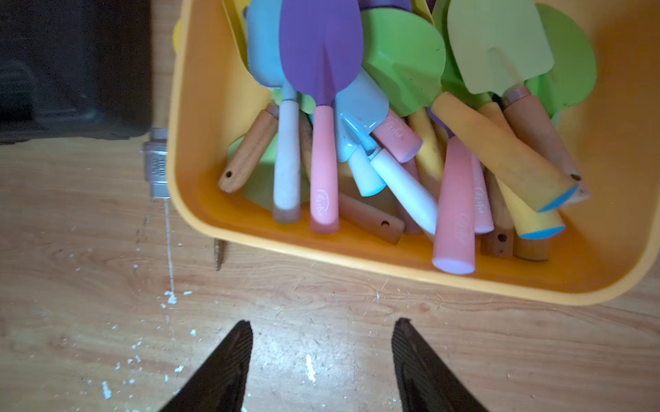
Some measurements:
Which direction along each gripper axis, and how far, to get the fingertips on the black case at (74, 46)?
The TCP reaches the black case at (74, 46) after a tool-frame translation of 225 millimetres left, 111 millimetres up and 179 millimetres forward.
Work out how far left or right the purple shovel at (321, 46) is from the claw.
The lateral offset of the purple shovel at (321, 46) from the gripper fingertips is 3 millimetres left.
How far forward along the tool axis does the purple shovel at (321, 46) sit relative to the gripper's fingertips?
The forward distance from the fingertips along the gripper's pointing direction to the purple shovel at (321, 46) is 166 millimetres.
